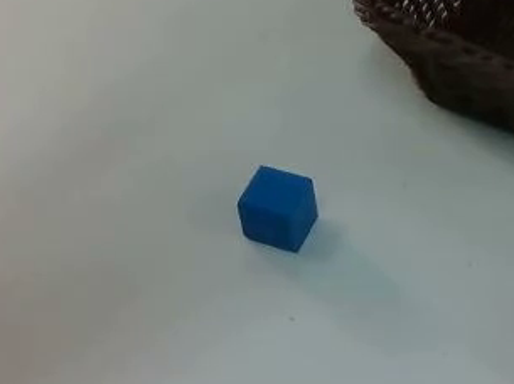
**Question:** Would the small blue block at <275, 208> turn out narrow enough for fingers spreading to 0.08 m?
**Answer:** Yes

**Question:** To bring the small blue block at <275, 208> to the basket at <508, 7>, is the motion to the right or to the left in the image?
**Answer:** Right

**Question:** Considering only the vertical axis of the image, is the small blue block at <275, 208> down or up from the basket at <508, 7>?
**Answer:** Down

